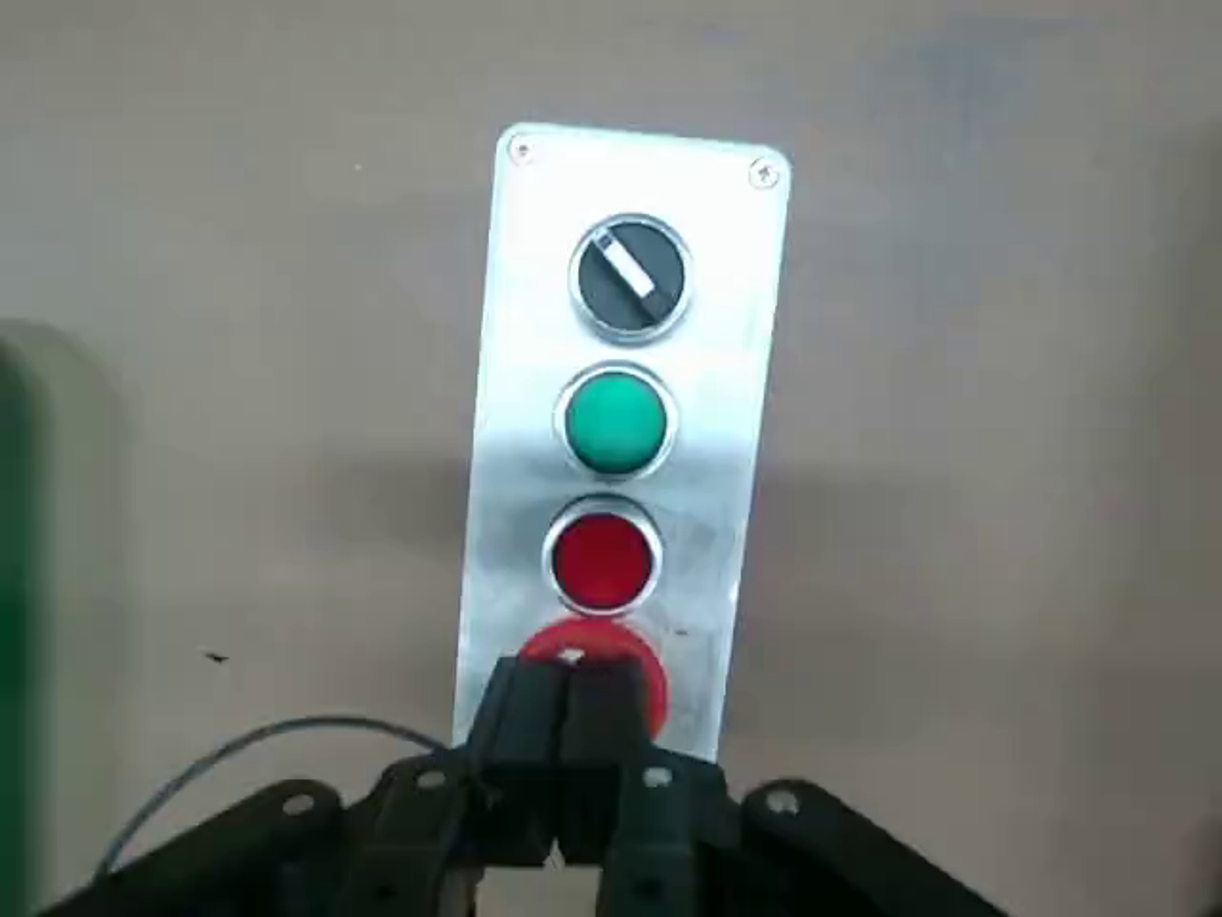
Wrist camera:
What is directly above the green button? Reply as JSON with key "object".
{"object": "black rotary selector switch"}
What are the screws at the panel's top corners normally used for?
Fastening the panel in place
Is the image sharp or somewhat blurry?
Somewhat blurry
I'd like the distance from the camera to the button box at (736,383). No need to be exact.
approx. 181 millimetres
